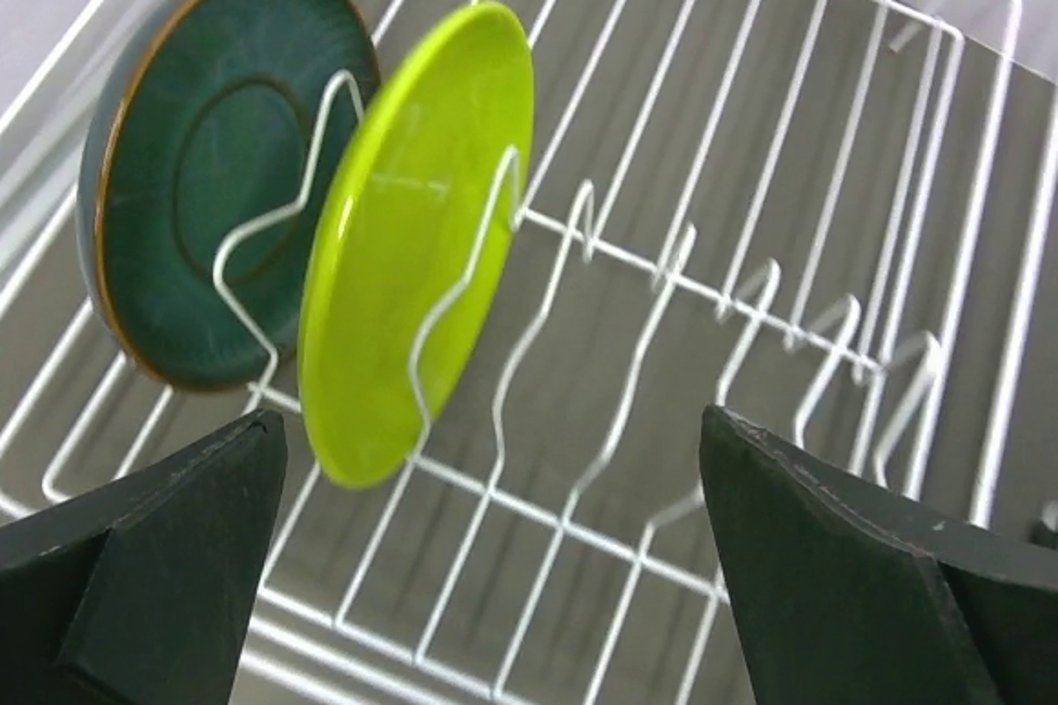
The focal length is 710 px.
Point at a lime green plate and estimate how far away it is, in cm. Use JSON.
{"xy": [412, 245], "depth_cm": 21.5}
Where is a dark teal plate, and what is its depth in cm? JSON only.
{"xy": [212, 170], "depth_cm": 20.9}
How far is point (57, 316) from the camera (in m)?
0.279
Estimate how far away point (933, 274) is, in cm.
33.0
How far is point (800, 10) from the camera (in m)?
0.363
